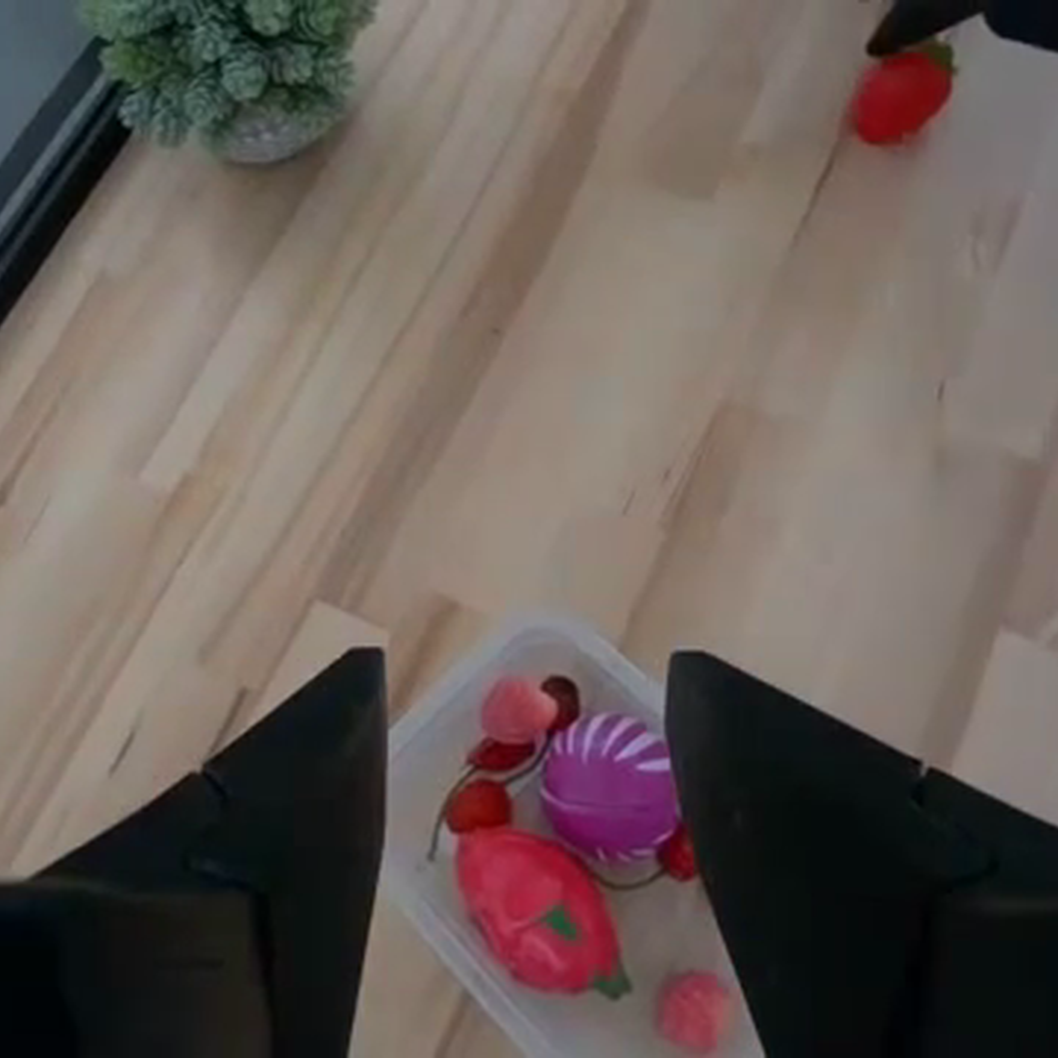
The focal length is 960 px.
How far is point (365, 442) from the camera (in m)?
0.472
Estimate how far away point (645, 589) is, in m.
0.421
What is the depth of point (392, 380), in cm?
48.2
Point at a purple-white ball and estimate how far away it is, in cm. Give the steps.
Pixel: (606, 794)
Edges: (591, 712), (622, 865)
Size in pixels = √((622 - 591)² + (865 - 712)²) = 156 px
Real size ≈ 5.6 cm
Distance = focal length × real size / size in pixels = 960 × 5.6 / 156 = 34.5 cm
